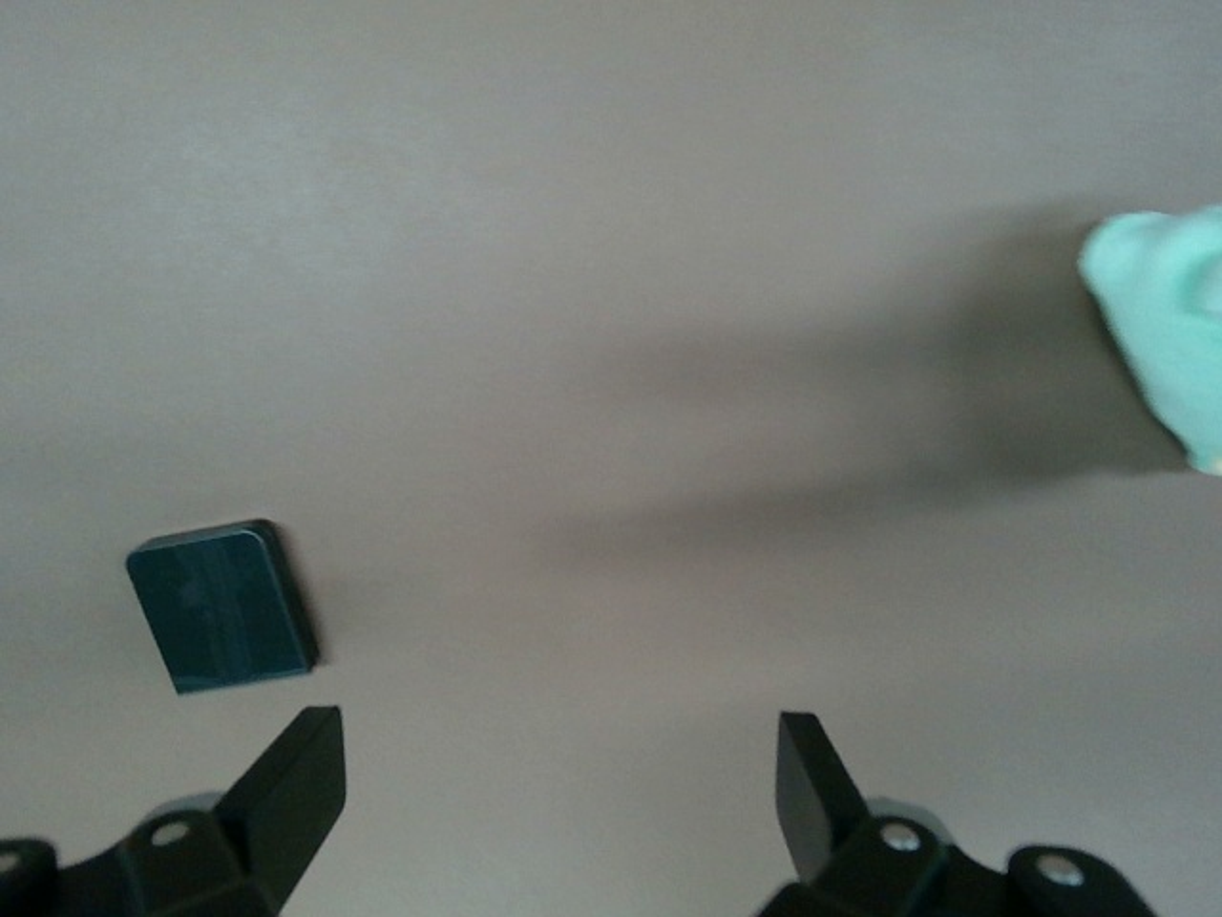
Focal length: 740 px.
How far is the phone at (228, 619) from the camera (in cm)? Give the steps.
Actual size ≈ 8.4 cm
Edge pixels: (195, 531), (253, 683)
Apparent size = √((253 − 195)² + (683 − 531)²) = 163 px
Distance from the camera = focal length × actual size ÷ apparent size = 740 × 8.4 ÷ 163 = 38.1 cm
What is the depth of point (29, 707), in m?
0.401
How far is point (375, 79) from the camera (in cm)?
31.9
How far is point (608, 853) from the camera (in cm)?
43.3
